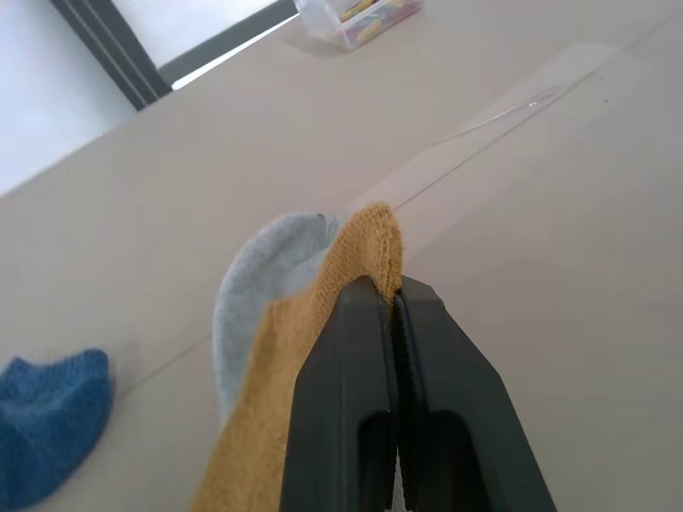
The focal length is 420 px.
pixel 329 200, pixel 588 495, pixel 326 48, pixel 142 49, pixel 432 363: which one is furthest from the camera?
pixel 142 49

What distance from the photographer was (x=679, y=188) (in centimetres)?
15.8

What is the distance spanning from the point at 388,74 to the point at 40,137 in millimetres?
553

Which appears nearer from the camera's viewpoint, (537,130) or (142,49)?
(537,130)

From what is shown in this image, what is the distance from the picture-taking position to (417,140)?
0.811ft

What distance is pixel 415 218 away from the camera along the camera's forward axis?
0.669 ft

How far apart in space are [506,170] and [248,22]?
0.625 m

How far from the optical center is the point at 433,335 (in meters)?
0.071

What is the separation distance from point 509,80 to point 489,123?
0.044 metres

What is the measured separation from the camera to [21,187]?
1.674 ft

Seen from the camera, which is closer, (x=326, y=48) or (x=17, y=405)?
(x=17, y=405)

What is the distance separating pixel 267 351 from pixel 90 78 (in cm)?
62.8

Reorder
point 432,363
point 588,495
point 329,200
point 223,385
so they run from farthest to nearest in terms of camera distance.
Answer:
point 329,200 > point 223,385 > point 588,495 > point 432,363

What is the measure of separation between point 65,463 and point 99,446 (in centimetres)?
1.3

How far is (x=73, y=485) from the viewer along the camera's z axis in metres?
0.174

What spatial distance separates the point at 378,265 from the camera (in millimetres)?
90

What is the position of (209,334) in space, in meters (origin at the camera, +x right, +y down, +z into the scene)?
(-0.063, 0.036, 0.202)

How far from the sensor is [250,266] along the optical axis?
0.629 feet

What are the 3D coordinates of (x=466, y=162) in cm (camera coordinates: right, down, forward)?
(6.5, -5.0, 21.7)

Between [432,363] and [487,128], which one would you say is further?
[487,128]

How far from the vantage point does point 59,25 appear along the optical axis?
1.834ft

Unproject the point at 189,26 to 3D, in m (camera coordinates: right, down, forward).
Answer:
(-0.234, -0.360, 0.646)

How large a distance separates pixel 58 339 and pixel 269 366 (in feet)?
0.561
